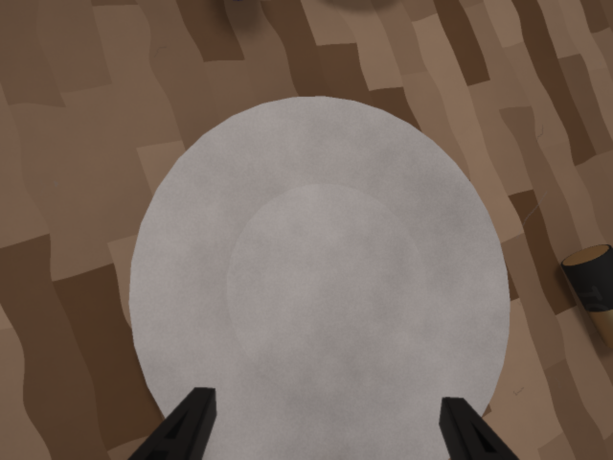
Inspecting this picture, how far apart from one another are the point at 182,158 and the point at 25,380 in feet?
0.327

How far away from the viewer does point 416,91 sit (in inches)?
9.67

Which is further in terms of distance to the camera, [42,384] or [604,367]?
[604,367]

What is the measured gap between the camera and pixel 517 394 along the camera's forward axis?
229mm

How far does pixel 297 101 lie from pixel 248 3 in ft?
0.208

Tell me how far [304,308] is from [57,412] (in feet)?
0.332

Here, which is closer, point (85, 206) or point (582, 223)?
point (85, 206)

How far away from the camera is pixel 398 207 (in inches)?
8.71

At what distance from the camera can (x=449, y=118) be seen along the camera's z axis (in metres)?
0.250

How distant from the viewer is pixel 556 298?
0.249m

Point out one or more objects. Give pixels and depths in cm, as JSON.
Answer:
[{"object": "plate", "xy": [319, 285], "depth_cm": 20.2}, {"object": "battery", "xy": [594, 286], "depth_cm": 23.5}]

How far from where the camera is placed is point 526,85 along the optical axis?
273 mm

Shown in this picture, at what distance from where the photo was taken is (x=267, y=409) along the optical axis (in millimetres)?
180

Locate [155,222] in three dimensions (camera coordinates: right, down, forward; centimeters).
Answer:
(-5.8, -0.3, 17.2)

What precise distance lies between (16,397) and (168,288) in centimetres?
6.4

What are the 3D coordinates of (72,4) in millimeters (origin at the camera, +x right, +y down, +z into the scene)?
(-101, -98, 195)

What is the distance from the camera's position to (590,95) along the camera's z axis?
0.952ft

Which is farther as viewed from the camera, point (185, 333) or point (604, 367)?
point (604, 367)
